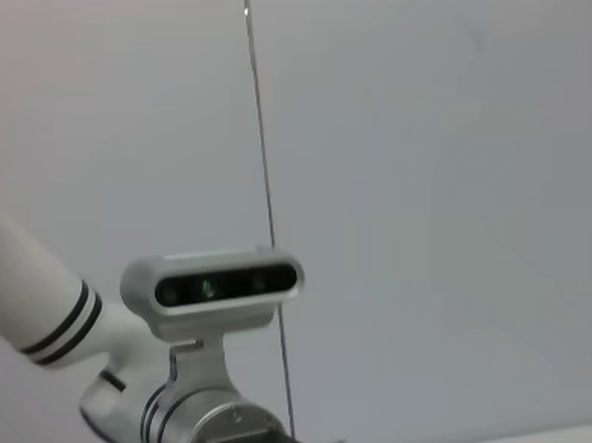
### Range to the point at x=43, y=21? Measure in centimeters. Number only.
86.2

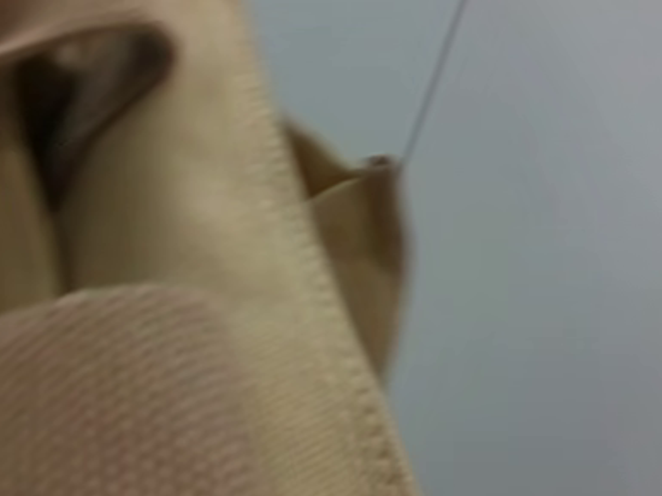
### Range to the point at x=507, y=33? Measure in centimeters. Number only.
67.1

